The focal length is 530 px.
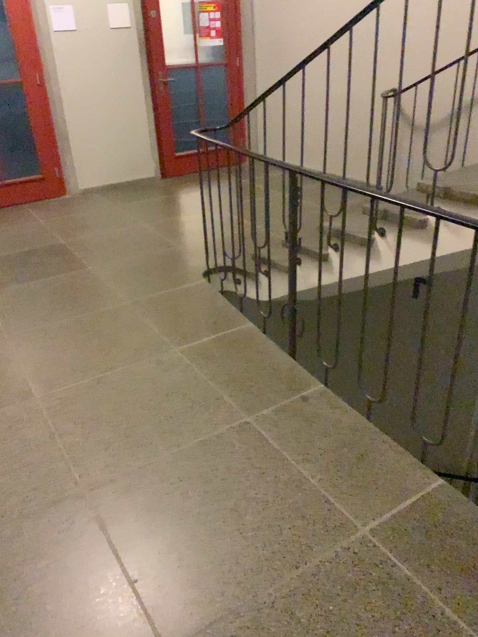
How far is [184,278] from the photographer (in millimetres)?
3494

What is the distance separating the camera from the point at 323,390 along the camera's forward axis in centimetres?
231

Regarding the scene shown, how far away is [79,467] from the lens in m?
1.97

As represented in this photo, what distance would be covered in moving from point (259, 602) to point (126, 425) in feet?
3.09

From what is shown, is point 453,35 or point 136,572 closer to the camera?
point 136,572

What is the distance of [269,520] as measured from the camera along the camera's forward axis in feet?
5.67

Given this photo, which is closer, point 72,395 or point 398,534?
point 398,534

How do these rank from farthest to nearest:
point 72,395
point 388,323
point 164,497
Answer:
point 72,395 → point 388,323 → point 164,497

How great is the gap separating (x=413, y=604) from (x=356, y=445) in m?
0.63

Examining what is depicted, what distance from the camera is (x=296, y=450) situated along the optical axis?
6.62 feet

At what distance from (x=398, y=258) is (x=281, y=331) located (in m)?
0.70

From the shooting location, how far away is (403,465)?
191cm

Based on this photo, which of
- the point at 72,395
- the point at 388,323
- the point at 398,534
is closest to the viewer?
the point at 398,534

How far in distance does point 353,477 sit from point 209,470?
0.52m

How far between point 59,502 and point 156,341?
111cm

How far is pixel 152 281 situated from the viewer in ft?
11.4

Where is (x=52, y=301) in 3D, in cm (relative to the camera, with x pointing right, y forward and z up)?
(-115, 329, 6)

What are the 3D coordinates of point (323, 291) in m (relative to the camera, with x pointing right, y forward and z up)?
(0.40, 2.50, 0.10)

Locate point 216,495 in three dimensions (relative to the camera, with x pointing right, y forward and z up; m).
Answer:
(-0.07, 1.83, -0.63)

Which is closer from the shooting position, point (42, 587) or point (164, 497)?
point (42, 587)

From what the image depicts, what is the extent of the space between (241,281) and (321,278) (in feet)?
2.73

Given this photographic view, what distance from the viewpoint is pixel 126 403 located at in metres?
2.33

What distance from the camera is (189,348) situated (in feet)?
8.93
